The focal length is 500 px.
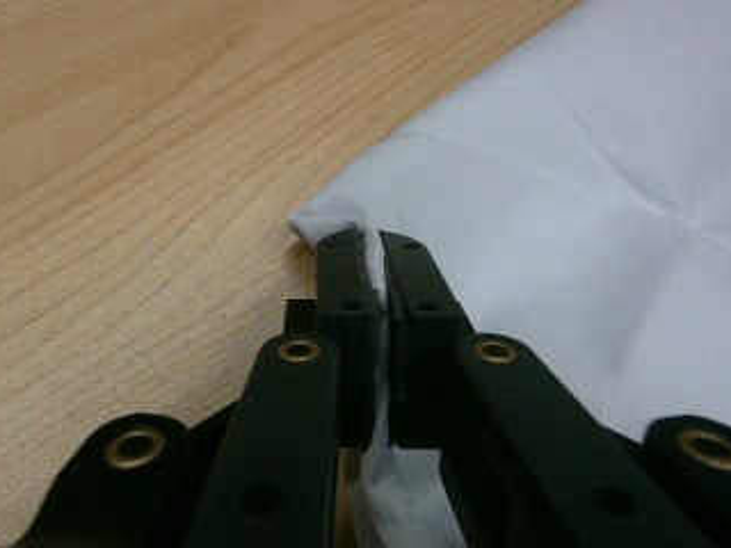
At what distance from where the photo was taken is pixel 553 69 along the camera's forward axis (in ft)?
0.47

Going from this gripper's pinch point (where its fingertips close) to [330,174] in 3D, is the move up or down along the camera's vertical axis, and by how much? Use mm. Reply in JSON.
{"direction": "up", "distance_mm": 29}

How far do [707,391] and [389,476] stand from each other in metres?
0.07

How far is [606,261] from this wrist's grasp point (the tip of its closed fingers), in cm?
5.4

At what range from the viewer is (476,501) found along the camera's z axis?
0.222 ft

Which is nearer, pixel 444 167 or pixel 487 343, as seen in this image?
pixel 487 343

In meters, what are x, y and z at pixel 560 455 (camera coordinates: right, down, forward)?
(0.021, 0.019, 0.054)

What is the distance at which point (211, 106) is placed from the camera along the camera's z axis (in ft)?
0.45

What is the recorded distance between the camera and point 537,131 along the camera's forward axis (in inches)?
5.18

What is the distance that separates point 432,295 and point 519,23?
0.15 metres

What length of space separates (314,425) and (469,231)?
0.222ft

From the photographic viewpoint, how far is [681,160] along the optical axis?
0.14 m

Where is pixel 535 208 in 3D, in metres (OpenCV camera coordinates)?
(0.040, -0.015, 0.120)

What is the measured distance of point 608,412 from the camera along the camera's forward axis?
95 mm

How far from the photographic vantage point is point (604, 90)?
5.79 inches

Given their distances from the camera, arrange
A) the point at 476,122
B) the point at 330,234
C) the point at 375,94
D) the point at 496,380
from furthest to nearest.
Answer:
the point at 375,94 > the point at 476,122 > the point at 330,234 > the point at 496,380

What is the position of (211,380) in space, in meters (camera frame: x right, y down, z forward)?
(-0.032, 0.022, 0.100)

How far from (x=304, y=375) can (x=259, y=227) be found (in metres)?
0.06

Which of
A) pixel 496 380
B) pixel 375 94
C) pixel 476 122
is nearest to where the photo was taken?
pixel 496 380

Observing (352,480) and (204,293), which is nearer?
(352,480)

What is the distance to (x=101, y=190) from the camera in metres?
0.12

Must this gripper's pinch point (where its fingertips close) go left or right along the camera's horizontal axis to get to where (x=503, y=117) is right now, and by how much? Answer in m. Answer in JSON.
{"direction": "right", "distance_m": 0.034}

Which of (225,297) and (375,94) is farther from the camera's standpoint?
(375,94)

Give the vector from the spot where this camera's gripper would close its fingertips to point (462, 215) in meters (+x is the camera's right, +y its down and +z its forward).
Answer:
(0.021, -0.015, 0.001)

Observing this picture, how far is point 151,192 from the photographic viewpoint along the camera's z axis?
120 millimetres

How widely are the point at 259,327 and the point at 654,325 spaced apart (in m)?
0.08

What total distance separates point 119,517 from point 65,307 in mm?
68
